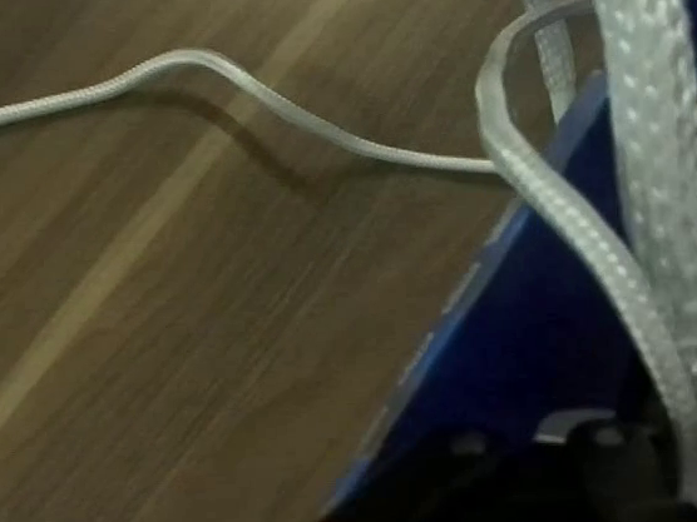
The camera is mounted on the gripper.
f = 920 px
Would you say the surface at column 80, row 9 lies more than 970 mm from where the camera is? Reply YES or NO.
NO
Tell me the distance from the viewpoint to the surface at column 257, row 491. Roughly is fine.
Somewhere near 37 cm.
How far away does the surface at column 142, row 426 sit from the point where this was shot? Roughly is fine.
38 cm or so.
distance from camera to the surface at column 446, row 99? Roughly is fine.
It's about 39 cm away.
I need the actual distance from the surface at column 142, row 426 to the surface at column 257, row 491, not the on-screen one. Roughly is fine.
~5 cm
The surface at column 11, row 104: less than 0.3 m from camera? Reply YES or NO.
NO
